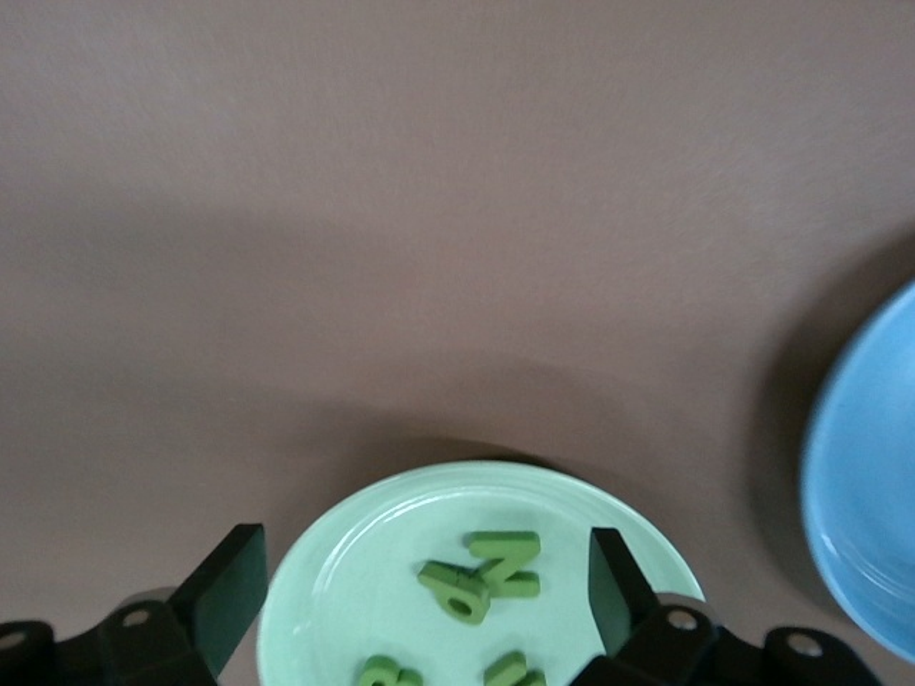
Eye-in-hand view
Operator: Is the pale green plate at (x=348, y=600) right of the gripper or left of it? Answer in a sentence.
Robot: Measured against the claw, the pale green plate at (x=348, y=600) lies left.
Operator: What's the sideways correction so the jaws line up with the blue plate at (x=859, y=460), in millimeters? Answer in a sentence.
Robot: Lining my fingers up with the blue plate at (x=859, y=460) takes a sideways move of 172 millimeters right.
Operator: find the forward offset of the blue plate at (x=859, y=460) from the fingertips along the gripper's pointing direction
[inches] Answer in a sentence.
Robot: Projected onto the approach axis, the distance from the fingertips to the blue plate at (x=859, y=460) comes to 2.4 inches.
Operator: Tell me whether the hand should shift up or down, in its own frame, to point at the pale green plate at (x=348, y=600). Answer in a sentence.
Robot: For pointing at the pale green plate at (x=348, y=600), the required vertical shift in the gripper's own frame is down.
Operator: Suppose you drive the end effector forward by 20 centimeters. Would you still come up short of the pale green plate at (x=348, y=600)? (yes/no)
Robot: no
